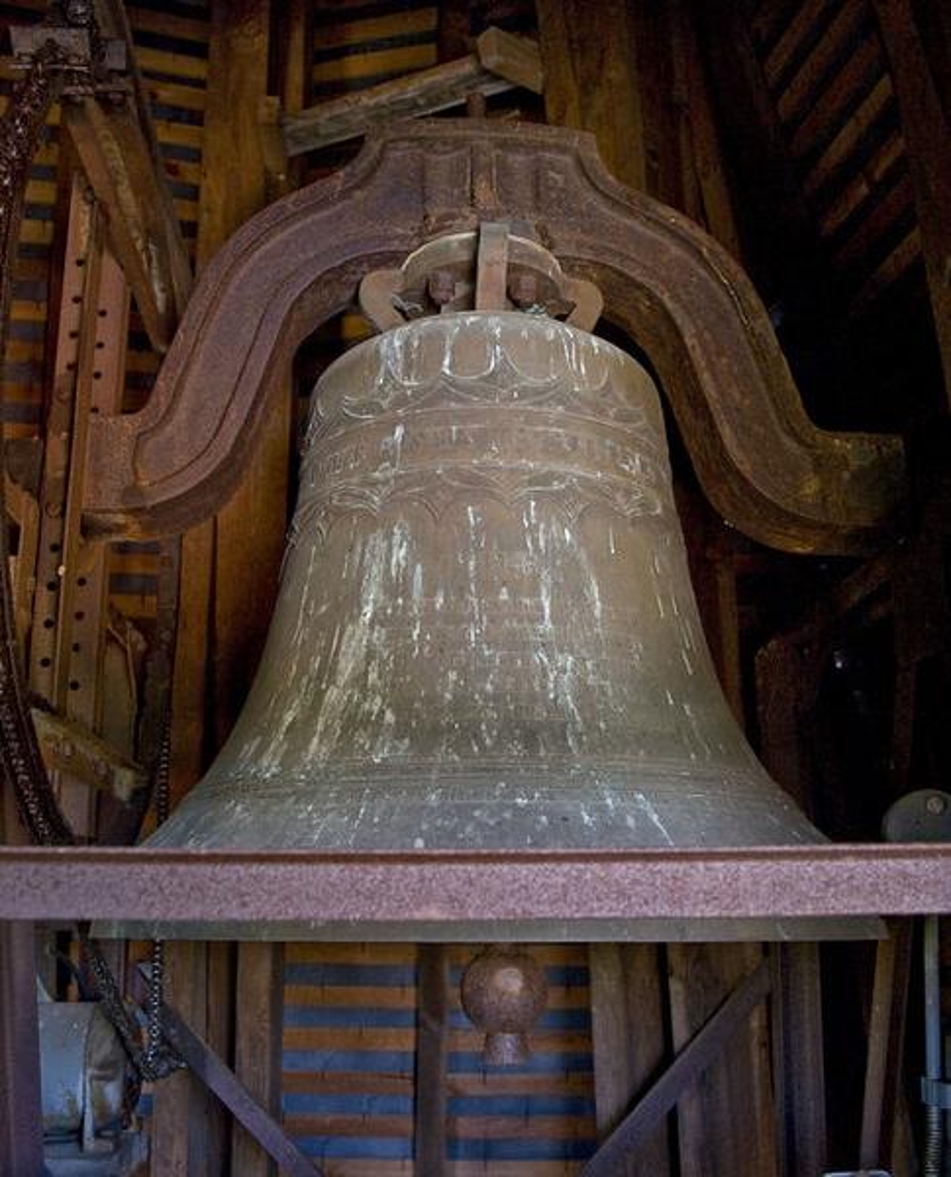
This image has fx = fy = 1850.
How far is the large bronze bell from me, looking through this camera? 2.59 m
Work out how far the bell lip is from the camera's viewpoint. 2.75 m
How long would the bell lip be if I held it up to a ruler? 1.22 m
